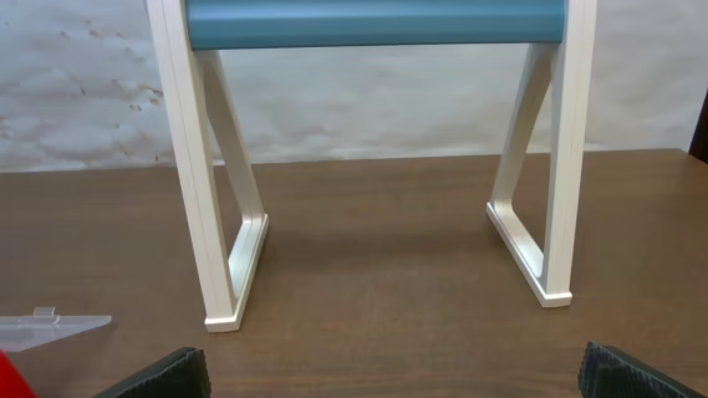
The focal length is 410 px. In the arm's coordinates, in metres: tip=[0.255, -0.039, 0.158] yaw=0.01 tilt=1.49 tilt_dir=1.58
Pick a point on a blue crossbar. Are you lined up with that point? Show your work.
Blue crossbar: pixel (372, 19)
Where the gripper would land if lowered vertically: below the image
Offset right in the image ≈ -0.021 m
Offset up in the image ≈ 0.242 m
Image right, in the arm's axes = (cos(yaw), sin(yaw)) = (cos(0.01), sin(0.01)) = (1.000, 0.010)
Image up, in the arm's axes = (-sin(yaw), cos(yaw)) = (-0.010, 1.000)
Move = offset right * image right + offset up * image up = -0.021 * (1.000, 0.010) + 0.242 * (-0.010, 1.000) = (-0.023, 0.242) m
Target = tip + move = (0.255, -0.039) + (-0.023, 0.242) = (0.232, 0.203) m
Distance to move = sqrt((-0.023)^2 + 0.242^2) = 0.243 m
Lined up (within 0.02 m)? 0.243 >= 0.02, so no
